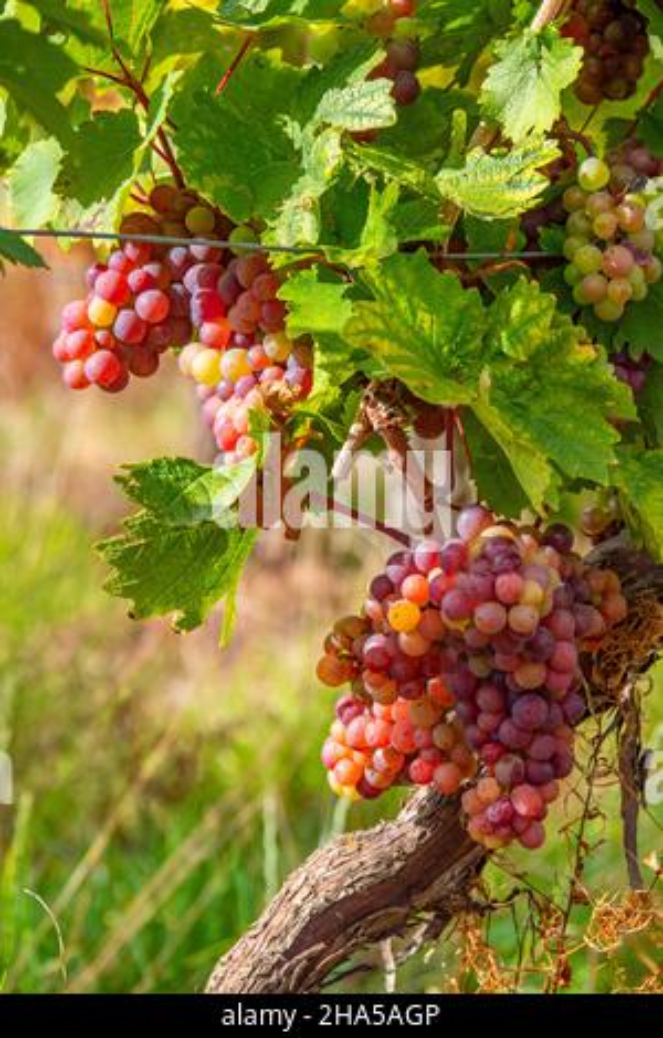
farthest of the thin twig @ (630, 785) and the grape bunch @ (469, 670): the thin twig
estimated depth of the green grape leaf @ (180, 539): 4.5 feet
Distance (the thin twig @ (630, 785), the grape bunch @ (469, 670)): 0.8 feet
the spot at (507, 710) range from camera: 4.3 feet
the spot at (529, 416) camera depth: 4.1 feet
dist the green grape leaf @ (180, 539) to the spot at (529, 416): 0.7 feet
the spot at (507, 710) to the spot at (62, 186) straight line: 1.1 feet
